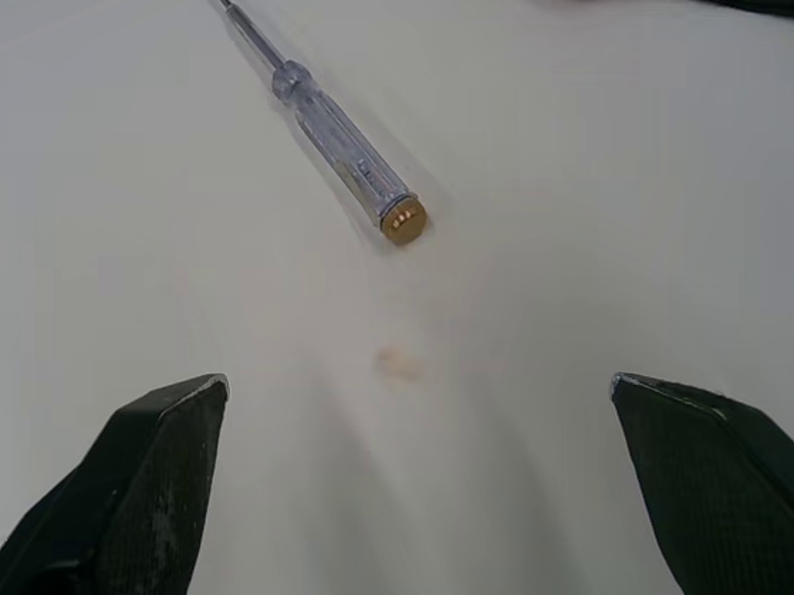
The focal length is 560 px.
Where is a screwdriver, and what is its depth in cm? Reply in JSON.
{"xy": [397, 215], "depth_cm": 15.4}
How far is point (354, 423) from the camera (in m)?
0.15
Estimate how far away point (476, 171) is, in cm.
16.1
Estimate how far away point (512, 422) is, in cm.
13.9
